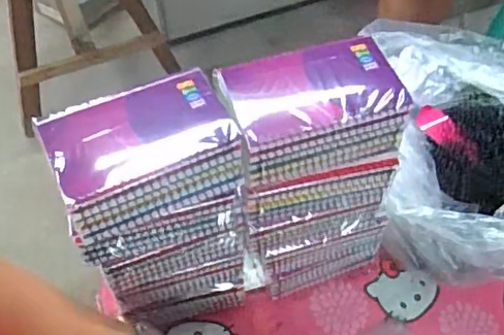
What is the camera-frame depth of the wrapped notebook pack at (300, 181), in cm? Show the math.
Edges: (303, 48), (348, 270)
Physical size across the view ≈ 22.3 cm
Apparent size = √((348 - 303)² + (270 - 48)²) = 227 px
Focal length ≈ 570 px
Depth = focal length × physical size / apparent size = 570 × 22.3 / 227 = 56.0 cm
